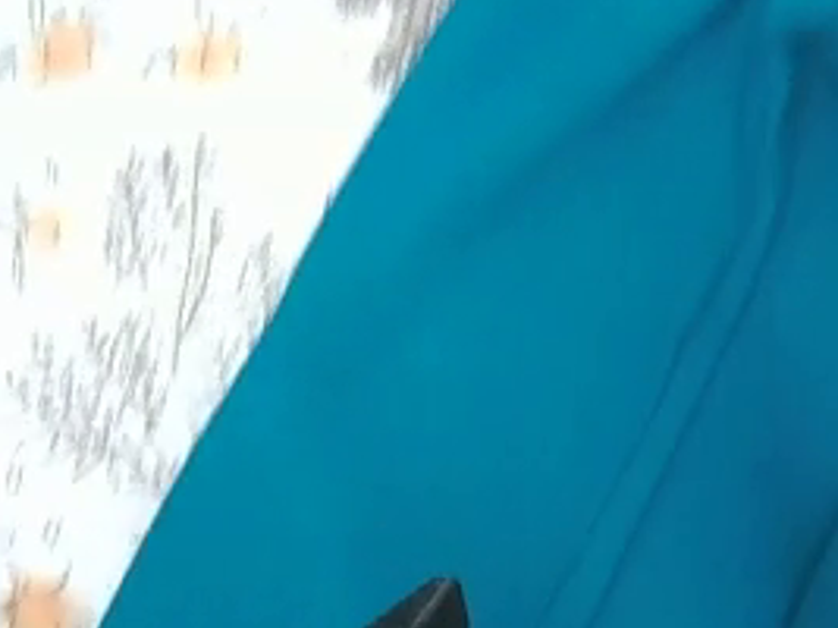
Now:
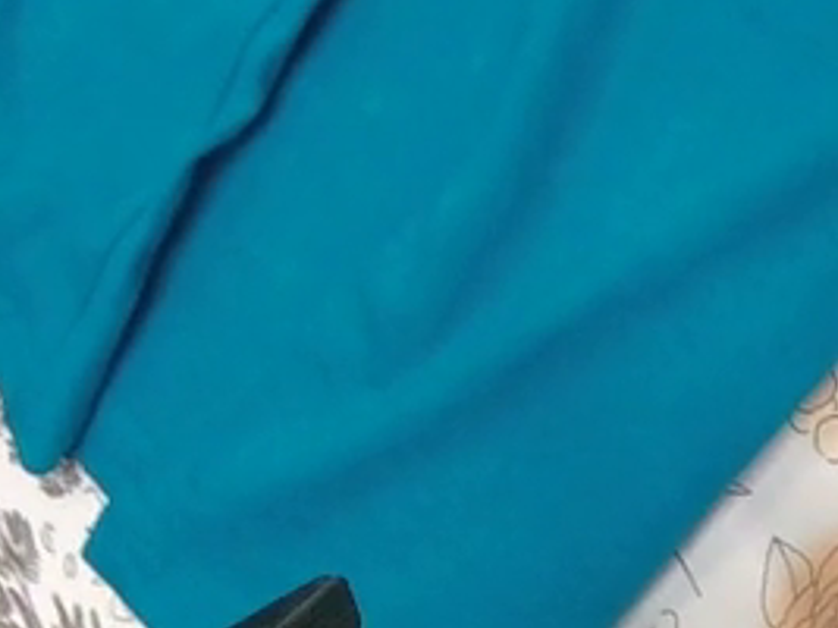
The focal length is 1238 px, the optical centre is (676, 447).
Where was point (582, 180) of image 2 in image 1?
[304, 447]
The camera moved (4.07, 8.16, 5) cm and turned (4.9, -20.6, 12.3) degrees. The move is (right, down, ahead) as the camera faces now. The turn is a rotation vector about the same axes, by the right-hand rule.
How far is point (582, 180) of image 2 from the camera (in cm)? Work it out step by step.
Match in image 1: (304, 447)
Lens distortion: small
Corrected for the turn = (304, 447) rotated by (-4.9, 20.6, -12.3) degrees = (776, 581)
Disparity in y = 581 − 180 = 401 px
Pixels from centre = 581 − 447 = 134 px
Depth = (focal length × move down − pixels from centre × move ahead) / disparity = (1238 × 8.16 − 134 × 5) / 401 = (10102.08 − 670) / 401 = 9432.08 / 401 = 23.5 cm
